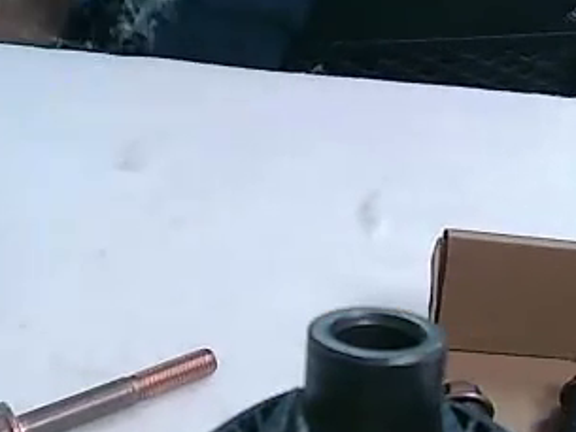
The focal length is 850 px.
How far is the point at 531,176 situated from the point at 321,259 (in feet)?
0.359

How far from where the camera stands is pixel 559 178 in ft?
1.215

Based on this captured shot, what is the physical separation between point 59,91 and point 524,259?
268mm

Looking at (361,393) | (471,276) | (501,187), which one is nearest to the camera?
(361,393)

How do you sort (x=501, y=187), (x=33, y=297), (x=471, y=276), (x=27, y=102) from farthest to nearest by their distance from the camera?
(x=27, y=102) > (x=501, y=187) > (x=33, y=297) > (x=471, y=276)

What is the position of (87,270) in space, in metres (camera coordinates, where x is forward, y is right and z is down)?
(0.330, -0.074, 0.021)

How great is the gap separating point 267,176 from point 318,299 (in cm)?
8.3

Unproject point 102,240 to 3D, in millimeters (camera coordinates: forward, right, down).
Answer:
(344, -71, 10)

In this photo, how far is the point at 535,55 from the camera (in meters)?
0.645

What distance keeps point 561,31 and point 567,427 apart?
45.2 cm

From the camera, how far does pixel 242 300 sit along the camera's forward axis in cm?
31.3

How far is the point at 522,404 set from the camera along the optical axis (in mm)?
264

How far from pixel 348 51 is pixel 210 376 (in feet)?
1.257

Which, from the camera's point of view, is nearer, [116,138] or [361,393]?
[361,393]

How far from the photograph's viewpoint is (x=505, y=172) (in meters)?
0.375

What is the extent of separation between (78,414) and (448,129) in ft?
0.736

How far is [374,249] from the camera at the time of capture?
13.16 inches

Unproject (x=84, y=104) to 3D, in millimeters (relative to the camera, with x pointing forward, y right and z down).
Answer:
(429, -96, -52)

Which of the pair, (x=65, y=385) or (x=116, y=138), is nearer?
(x=65, y=385)

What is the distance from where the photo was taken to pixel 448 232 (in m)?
0.262

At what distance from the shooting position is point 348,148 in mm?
394

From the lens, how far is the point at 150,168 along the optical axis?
0.383 m
